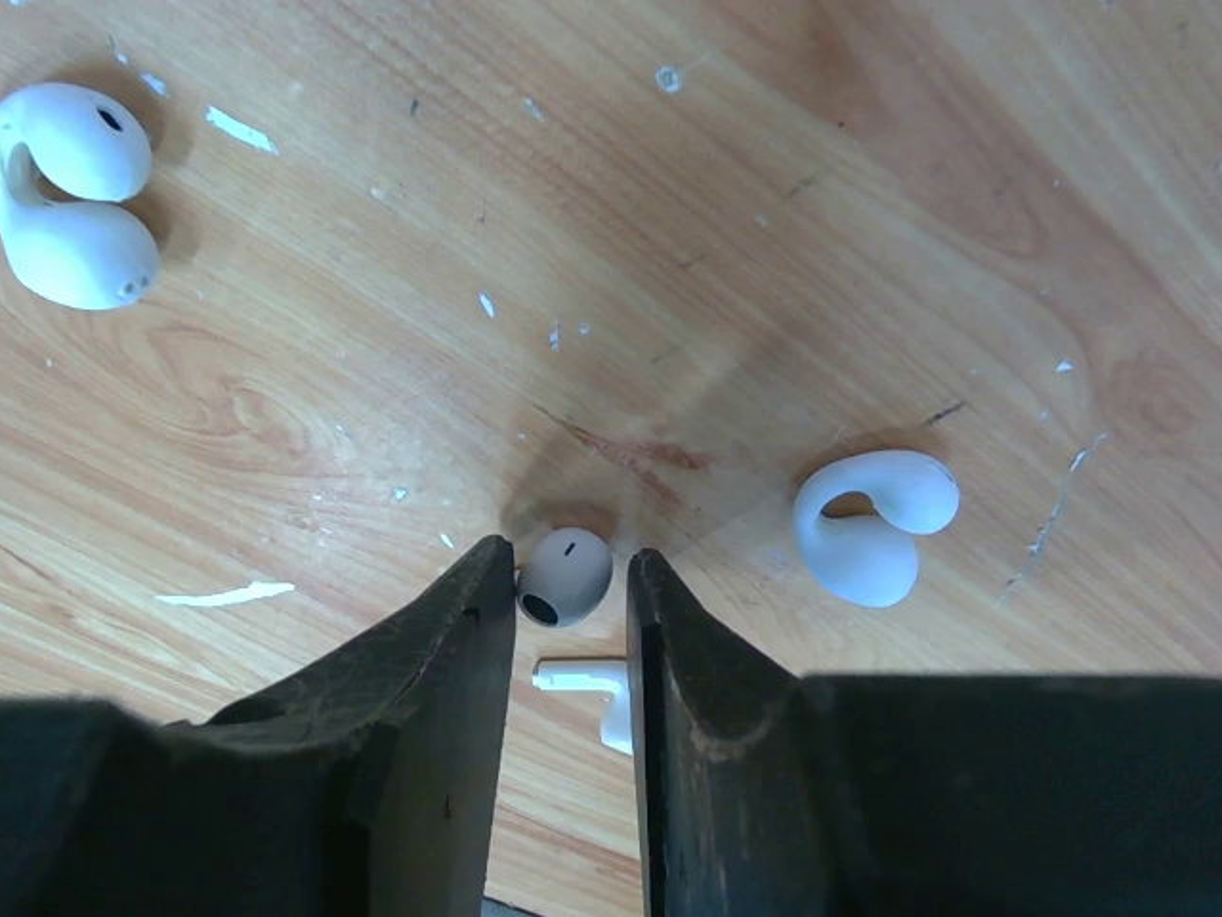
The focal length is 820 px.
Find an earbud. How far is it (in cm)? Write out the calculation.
Pixel: (65, 134)
Edge pixels: (59, 84), (75, 307)
Apparent size = √((75 − 59)² + (307 − 84)²) = 224 px
True size ≈ 2.7 cm
Distance from the camera = focal length × true size / apparent size = 820 × 2.7 / 224 = 9.9 cm
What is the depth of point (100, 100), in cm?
9.7
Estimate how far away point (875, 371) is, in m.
0.12
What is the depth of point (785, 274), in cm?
11.0
